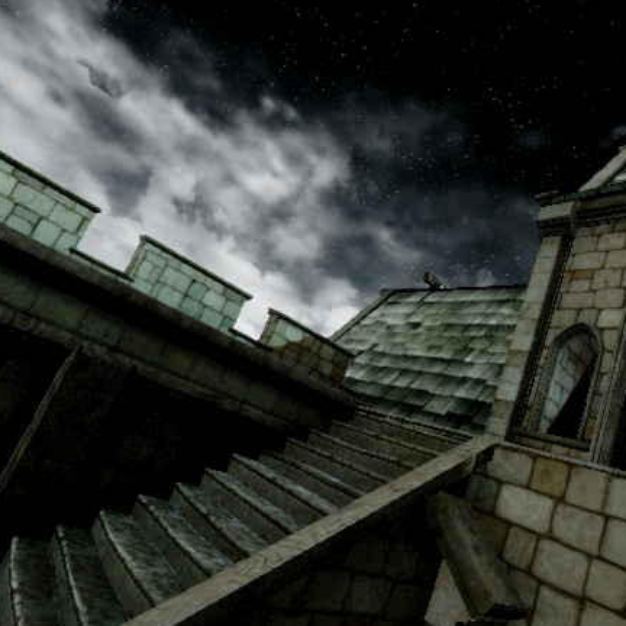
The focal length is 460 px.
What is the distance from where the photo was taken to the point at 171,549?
4.21 metres

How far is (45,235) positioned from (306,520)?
6610 mm

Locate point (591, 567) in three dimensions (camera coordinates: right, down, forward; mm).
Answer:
(2356, 2148, 3610)

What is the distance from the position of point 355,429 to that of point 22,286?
4110 millimetres

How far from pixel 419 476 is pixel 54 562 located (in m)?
3.47

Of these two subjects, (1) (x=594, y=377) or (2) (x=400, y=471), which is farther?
(1) (x=594, y=377)

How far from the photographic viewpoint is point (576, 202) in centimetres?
792

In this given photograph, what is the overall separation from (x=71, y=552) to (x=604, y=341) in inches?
284

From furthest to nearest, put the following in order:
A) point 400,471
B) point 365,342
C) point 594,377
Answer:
point 365,342
point 594,377
point 400,471

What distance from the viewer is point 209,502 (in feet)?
16.6

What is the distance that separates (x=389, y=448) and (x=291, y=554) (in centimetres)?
243

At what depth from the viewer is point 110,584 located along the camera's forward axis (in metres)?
3.95

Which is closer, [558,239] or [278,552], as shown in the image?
[278,552]

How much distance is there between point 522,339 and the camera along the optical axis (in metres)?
7.63

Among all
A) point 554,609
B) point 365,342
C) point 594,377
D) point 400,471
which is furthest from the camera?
point 365,342

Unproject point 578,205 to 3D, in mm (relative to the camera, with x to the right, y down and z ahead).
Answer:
(4756, -1904, 7923)

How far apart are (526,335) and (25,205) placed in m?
8.53

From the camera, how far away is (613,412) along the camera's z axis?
6.08 meters

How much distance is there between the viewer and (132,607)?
3.54 metres

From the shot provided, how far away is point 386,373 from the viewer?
12172mm

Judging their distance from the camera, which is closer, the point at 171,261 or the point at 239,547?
the point at 239,547

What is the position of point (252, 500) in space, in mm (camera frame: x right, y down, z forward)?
(-581, 1898, 4655)

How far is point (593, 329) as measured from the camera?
682 cm
